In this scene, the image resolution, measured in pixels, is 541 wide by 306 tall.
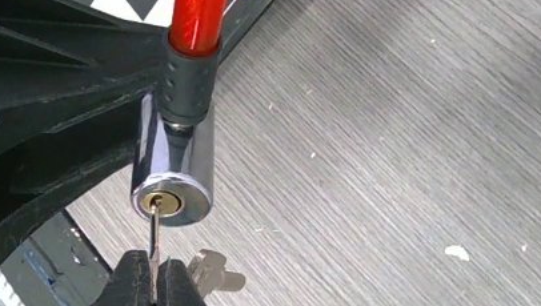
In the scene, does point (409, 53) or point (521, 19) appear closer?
point (521, 19)

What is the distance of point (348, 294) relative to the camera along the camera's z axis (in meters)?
0.315

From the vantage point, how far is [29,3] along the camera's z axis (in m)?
0.183

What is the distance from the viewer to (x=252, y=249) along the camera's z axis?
33.8cm

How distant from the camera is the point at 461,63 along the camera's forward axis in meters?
0.271

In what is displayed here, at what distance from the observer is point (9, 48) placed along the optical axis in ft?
0.554

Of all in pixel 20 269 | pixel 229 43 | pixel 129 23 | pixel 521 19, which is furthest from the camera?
pixel 20 269

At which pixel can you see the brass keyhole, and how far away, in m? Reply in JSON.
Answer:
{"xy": [164, 202], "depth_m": 0.164}

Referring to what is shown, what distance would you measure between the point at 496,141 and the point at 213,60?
16.2cm

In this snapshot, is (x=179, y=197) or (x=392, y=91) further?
(x=392, y=91)

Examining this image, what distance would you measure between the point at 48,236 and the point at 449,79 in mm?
304

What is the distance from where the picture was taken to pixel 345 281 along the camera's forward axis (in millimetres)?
314

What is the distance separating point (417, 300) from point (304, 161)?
0.294ft

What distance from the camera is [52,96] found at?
6.19 inches

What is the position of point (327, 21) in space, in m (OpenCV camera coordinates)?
(0.026, -0.063, 0.295)

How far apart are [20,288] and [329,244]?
0.280 meters

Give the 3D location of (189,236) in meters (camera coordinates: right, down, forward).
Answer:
(-0.051, 0.053, 0.359)

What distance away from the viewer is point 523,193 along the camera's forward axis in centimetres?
26.8
